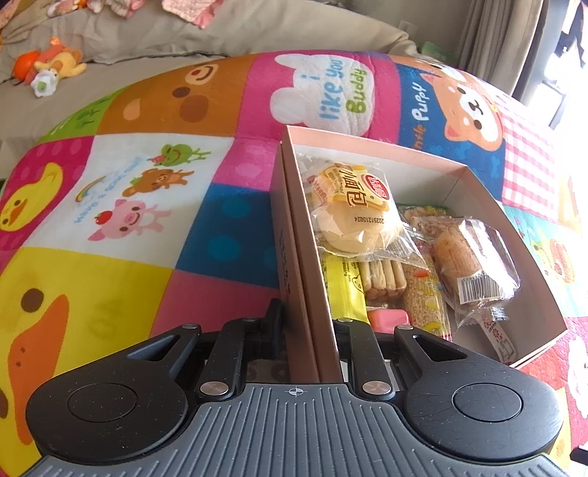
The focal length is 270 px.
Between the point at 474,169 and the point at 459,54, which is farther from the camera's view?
the point at 459,54

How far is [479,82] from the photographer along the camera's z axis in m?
0.372

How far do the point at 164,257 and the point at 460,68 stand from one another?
1072mm

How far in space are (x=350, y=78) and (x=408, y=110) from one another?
0.284 feet

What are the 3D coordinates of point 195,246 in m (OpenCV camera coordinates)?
(-0.073, 0.003, 0.187)

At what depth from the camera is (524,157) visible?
333 mm

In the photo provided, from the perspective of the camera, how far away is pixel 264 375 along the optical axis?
140 millimetres

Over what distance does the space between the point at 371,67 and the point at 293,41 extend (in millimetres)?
617

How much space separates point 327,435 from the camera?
45 mm

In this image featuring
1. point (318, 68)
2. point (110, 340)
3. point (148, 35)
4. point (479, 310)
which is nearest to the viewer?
point (110, 340)

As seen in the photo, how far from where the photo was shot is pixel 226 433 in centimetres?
4.5

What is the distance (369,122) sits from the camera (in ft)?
1.012

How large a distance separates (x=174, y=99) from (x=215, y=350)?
0.318m

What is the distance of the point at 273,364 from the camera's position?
5.73 inches

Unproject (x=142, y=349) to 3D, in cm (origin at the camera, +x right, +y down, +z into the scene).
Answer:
(-4.9, 3.4, 7.2)

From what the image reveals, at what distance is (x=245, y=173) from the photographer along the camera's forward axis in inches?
9.87

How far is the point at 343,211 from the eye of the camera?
16.1 centimetres

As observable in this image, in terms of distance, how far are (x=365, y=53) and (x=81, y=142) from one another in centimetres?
43.5

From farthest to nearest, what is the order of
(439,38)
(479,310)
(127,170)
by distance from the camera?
(439,38) > (127,170) > (479,310)

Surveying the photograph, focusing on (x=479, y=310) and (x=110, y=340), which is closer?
(x=110, y=340)

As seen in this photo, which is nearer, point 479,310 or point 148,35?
point 479,310

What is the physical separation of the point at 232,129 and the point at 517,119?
1.588 feet

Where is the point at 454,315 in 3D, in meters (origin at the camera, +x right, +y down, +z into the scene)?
(0.114, 0.052, 0.170)
